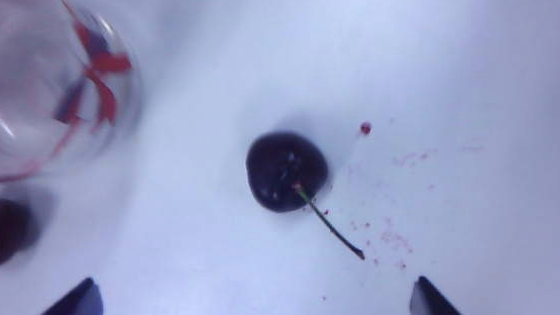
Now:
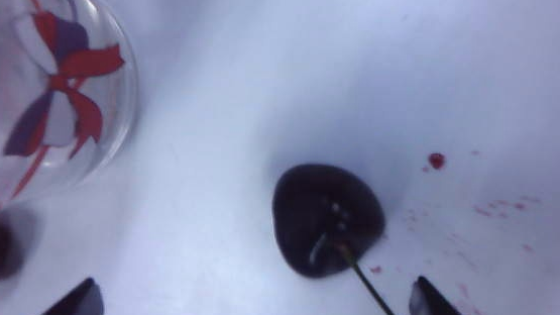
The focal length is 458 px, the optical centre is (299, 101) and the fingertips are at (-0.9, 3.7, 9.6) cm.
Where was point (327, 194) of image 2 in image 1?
[285, 148]
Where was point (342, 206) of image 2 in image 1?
[296, 155]
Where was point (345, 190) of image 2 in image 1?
[298, 145]
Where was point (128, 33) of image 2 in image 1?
[133, 46]
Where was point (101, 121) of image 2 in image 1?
[115, 107]
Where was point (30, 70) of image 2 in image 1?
[72, 60]
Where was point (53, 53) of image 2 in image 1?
[87, 51]
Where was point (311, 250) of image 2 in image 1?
[275, 189]
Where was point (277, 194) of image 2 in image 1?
[250, 153]
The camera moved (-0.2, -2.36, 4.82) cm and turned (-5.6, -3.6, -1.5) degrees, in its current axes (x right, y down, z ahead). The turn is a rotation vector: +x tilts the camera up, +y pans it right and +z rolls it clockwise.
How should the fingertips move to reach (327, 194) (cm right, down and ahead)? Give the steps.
In image 1: (285, 148)
Lens distortion: small
Corrected for the turn = (285, 148) rotated by (5.6, 3.6, 1.5) degrees = (313, 103)
Parallax in y = 103 - 194 = -91 px
Pixels from centre = 103 - 101 = 2 px
Depth = (focal length * move down - pixels from centre * move ahead) / parallax = (458 * (-2.36) - 2 * 4.82) / (-91) = (-1080.88 - 9.64) / (-91) = -1090.52 / (-91) = 12.0 cm
Right of the camera = (x - centre x) * depth / focal length = (327 - 299) * 12.0 / 458 = 0.7 cm
Down from the camera = (y - centre y) * depth / focal length = (194 - 101) * 12.0 / 458 = 2.4 cm
Offset = (right, down, depth) - fingertips = (0.7, 2.4, 12.0) - (-0.9, 3.7, 9.6) = (1.6, -1.3, 2.4) cm
If I closed now, would that point be between the fingertips? no
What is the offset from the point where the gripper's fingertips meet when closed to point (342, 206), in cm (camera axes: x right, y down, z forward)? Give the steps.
In image 1: (296, 155)
Lens distortion: small
Corrected for the turn = (296, 155) rotated by (5.6, 3.6, 1.5) degrees = (324, 110)
Parallax in y = 110 - 206 = -96 px
Pixels from centre = 110 - 101 = 9 px
Depth = (focal length * move down - pixels from centre * move ahead) / parallax = (458 * (-2.36) - 9 * 4.82) / (-96) = (-1080.88 - 43.38) / (-96) = -1124.26 / (-96) = 11.7 cm
Right of the camera = (x - centre x) * depth / focal length = (342 - 299) * 11.7 / 458 = 1.1 cm
Down from the camera = (y - centre y) * depth / focal length = (206 - 101) * 11.7 / 458 = 2.7 cm
Offset = (right, down, depth) - fingertips = (1.1, 2.7, 11.7) - (-0.9, 3.7, 9.6) = (2.0, -1.0, 2.1) cm
If I closed now, would that point be between the fingertips? no
